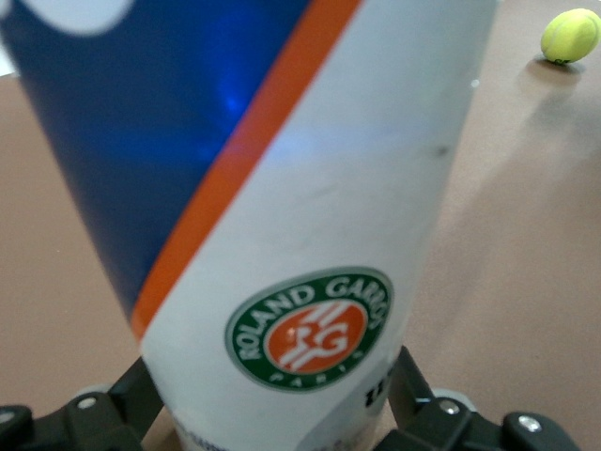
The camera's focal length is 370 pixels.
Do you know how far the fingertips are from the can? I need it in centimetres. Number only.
12.2
